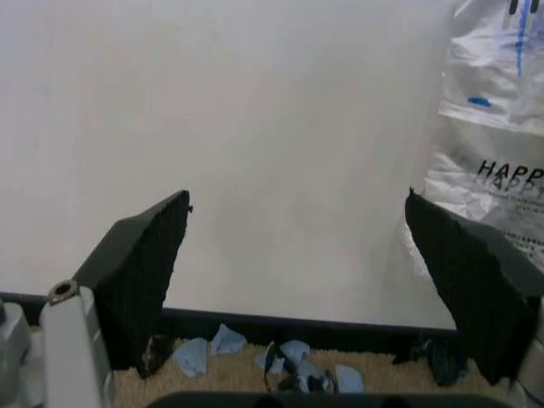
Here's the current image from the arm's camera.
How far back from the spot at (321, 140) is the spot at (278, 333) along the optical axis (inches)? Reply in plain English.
About 4.7 in.
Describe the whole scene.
Two dark gripper fingers reach in from the lower left and right over a smooth, off-white surface. A crinkled, shiny plastic piece with dark lettering and blue marks lies at the right. Below a dark edge at the bottom, pale bluish and dark scraps sit on a tan, rough-looking surface.
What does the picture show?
A gripper's two dark fingers are open over a plain pale surface, with crumpled printed plastic on the right and small pale and dark scraps along the bottom.
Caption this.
Open gripper above a pale surface
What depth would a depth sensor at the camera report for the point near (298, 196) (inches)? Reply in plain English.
Somewhere near 16.0 in.
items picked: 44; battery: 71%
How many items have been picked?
44 items
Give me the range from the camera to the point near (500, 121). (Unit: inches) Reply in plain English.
12.3 in from the camera.
